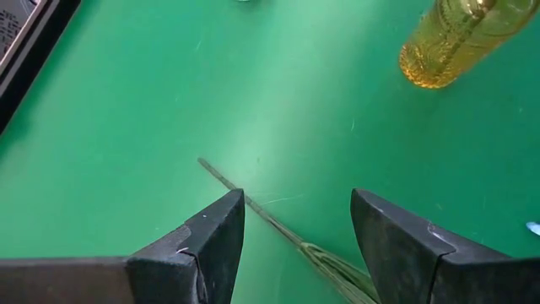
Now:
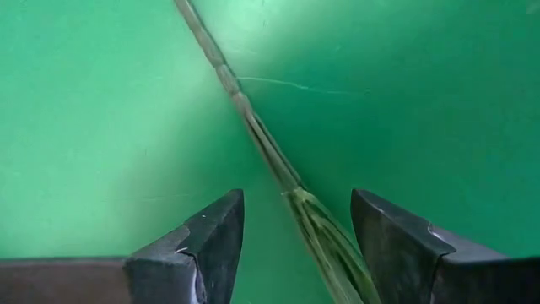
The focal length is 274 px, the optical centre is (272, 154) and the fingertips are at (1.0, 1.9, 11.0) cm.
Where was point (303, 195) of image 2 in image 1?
[306, 244]
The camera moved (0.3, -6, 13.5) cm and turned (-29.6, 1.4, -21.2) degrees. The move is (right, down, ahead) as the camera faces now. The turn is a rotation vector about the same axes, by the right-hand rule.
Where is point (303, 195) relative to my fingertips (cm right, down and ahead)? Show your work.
In image 1: (306, 244)
Lens distortion: small
With the camera's turn undone = (306, 244) rotated by (29.6, -1.4, 21.2) degrees = (290, 107)
Parallax in y = 107 - 195 = -88 px
Pixels from centre = 107 - 154 = -47 px
Depth = (focal length × move down - pixels from centre × move ahead) / parallax = (274 × (-6) - (-47) × 13.5) / (-88) = (-1644 - (-634.5)) / (-88) = -1009.5 / (-88) = 11.5 cm
Right of the camera = (x - centre x) × depth / focal length = (303 - 272) × 11.5 / 274 = 1.3 cm
Down from the camera = (y - centre y) × depth / focal length = (195 - 154) × 11.5 / 274 = 1.7 cm
Offset = (right, down, depth) - fingertips = (1.3, 1.7, 11.5) - (1.0, 1.9, 11.0) = (0.3, -0.2, 0.5) cm
Between the fingers? maybe
